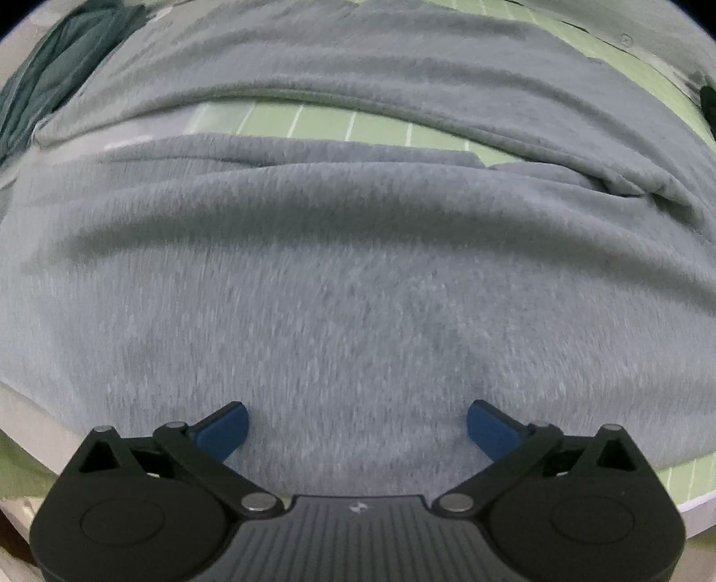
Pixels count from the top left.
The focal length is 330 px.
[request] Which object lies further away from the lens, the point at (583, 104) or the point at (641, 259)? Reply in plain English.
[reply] Of the point at (583, 104) and the point at (641, 259), the one sitting further away is the point at (583, 104).
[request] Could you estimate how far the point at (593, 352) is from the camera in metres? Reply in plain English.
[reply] The estimated depth of the point at (593, 352) from the camera is 0.159 m.
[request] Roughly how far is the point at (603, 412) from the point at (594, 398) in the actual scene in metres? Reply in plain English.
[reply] From the point at (603, 412) to the point at (594, 398) it is 0.014 m.
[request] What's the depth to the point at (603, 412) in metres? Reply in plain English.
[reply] From where the picture was taken, the point at (603, 412) is about 0.153 m away.
